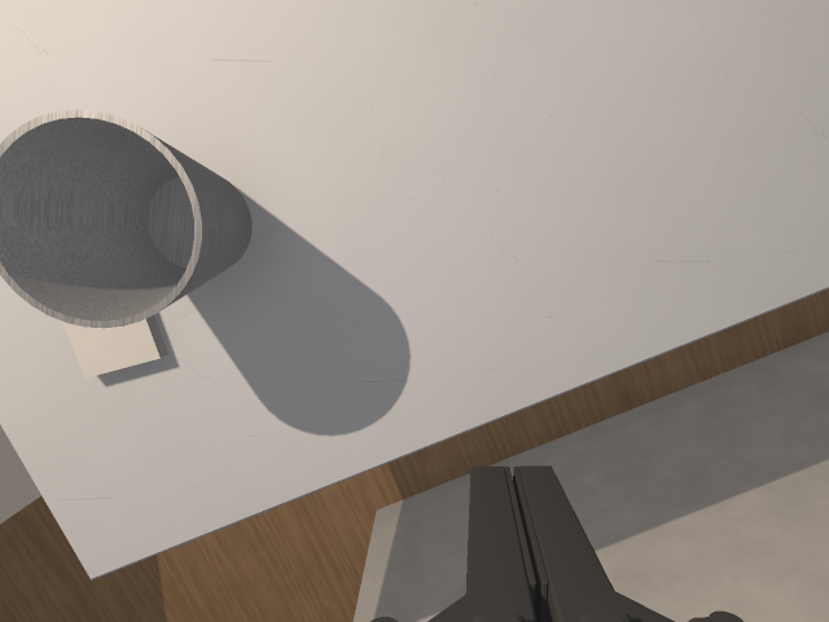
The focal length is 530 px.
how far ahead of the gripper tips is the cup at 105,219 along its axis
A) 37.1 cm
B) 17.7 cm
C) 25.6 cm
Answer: B) 17.7 cm
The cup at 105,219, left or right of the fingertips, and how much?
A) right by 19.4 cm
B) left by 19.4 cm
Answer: B) left by 19.4 cm
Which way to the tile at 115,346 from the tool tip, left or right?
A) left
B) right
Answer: A) left
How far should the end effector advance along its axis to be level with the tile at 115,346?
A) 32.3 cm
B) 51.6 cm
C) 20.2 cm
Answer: C) 20.2 cm
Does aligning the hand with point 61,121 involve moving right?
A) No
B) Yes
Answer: A) No
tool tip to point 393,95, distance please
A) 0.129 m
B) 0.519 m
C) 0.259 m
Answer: C) 0.259 m
